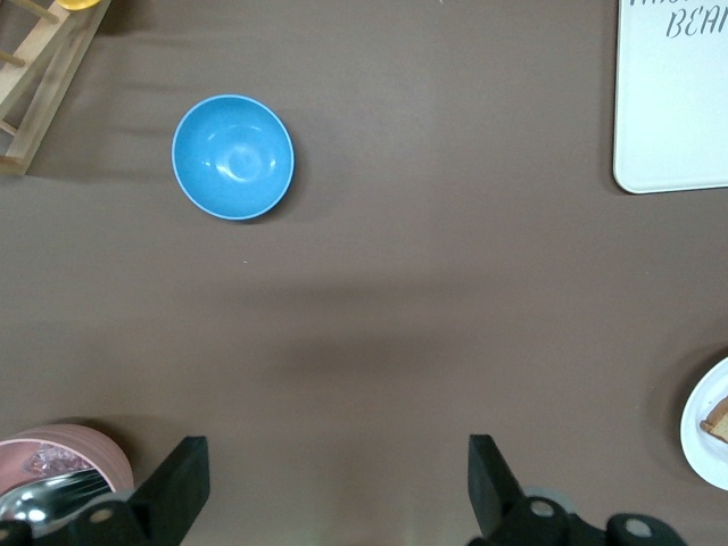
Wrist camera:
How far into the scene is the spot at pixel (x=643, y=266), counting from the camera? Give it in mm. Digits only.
574
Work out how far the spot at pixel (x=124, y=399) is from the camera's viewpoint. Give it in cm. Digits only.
60.0
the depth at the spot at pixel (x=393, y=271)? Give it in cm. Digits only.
57.1
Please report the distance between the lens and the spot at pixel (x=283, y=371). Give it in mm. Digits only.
596
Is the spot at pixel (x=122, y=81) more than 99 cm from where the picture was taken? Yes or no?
No.
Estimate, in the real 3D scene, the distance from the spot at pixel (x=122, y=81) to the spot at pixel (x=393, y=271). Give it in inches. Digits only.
15.7
